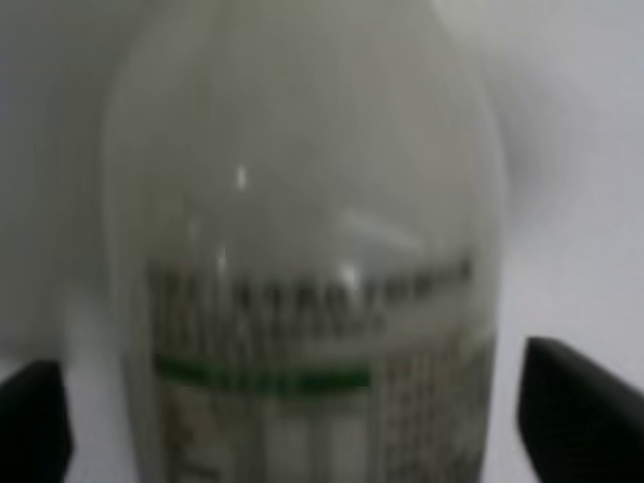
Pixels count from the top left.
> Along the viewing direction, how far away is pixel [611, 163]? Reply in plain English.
Seen from the camera, pixel [611, 163] lies at a depth of 5.3 inches.
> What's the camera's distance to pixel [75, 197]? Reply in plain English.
Pixel [75, 197] lies at roughly 4.8 inches from the camera.
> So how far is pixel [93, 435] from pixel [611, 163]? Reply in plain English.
Measured point to point, pixel [93, 435] and pixel [611, 163] are 5.0 inches apart.
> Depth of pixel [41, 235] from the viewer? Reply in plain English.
From where the picture was taken, pixel [41, 235] is about 4.9 inches away.
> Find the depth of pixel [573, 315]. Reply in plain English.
Looking through the camera, pixel [573, 315] is about 5.7 inches away.
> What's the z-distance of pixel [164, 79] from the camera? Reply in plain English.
As far as I can tell, pixel [164, 79] is 5.0 inches from the camera.
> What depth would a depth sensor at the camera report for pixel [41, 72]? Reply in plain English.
Pixel [41, 72] is at a depth of 4.6 inches.
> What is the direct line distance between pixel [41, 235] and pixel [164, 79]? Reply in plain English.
Going straight from pixel [41, 235] to pixel [164, 79] covers 1.6 inches.
